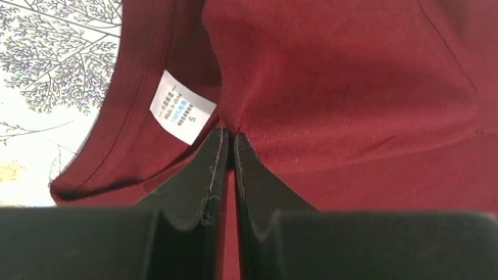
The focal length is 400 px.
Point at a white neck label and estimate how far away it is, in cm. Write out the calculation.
Location: (182, 111)
Endpoints: (156, 94), (203, 125)
Apparent size = √((203 − 156)² + (125 − 94)²) = 56 px
True size ≈ 3.1 cm
Distance = focal length × true size / apparent size = 400 × 3.1 / 56 = 22.1 cm
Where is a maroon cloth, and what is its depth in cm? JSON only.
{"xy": [386, 45], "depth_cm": 24.4}
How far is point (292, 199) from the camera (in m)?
0.084
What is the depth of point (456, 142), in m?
0.342
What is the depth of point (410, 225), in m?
0.033
